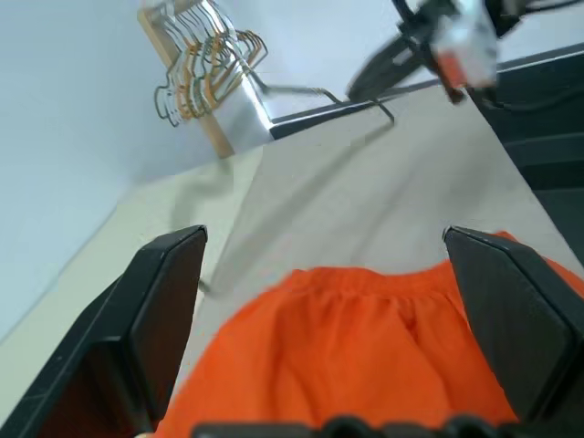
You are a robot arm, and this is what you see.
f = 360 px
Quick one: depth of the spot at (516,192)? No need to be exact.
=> The depth is 36cm.
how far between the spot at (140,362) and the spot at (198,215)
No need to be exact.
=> Around 59cm.
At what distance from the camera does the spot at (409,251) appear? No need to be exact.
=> Around 37cm.
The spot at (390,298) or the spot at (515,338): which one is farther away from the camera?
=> The spot at (390,298) sits farther back.
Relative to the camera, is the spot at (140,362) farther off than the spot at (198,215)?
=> no
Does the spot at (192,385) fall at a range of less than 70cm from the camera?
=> yes
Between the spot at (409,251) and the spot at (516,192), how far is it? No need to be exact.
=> Best guess: 12cm.
